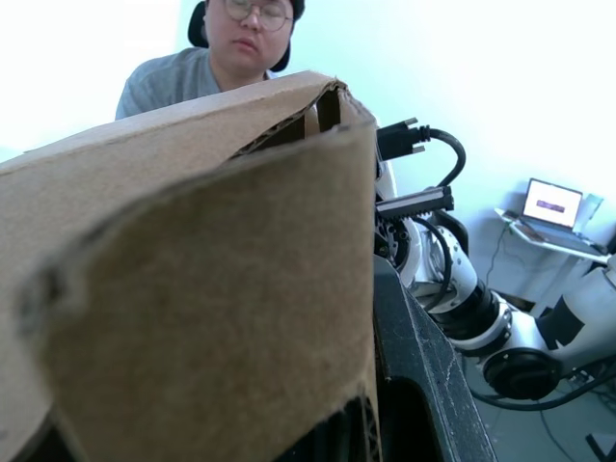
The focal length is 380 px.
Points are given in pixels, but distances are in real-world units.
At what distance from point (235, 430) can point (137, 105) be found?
0.970 m

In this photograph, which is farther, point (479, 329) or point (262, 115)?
point (479, 329)

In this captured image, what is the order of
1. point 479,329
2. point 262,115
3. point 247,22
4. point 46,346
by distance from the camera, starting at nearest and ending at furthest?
point 46,346, point 262,115, point 479,329, point 247,22

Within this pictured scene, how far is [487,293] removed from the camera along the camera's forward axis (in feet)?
1.157

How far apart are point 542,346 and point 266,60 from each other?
750mm

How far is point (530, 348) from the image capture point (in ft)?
1.152

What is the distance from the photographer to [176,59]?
88.0 centimetres

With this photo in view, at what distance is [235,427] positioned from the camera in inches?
2.21

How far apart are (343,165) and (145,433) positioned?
0.048 metres

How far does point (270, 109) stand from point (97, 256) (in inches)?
1.52

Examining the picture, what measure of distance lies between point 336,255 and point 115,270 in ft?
0.108

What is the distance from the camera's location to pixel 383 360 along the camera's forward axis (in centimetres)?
6.3

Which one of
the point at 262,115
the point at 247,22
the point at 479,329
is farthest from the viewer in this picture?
the point at 247,22

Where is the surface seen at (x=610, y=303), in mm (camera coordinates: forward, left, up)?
(312, -251, -60)

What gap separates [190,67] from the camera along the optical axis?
0.872 metres

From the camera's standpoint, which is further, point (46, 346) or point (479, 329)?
point (479, 329)

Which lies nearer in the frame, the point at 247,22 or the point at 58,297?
the point at 58,297

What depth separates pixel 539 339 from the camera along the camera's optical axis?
358 millimetres

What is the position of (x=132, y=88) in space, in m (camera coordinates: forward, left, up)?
(0.887, 0.413, 0.336)

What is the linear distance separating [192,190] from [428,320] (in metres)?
0.047

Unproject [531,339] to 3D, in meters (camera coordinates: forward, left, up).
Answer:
(0.355, -0.211, -0.103)

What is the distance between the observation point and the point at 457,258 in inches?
13.09

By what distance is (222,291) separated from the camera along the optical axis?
0.056 m
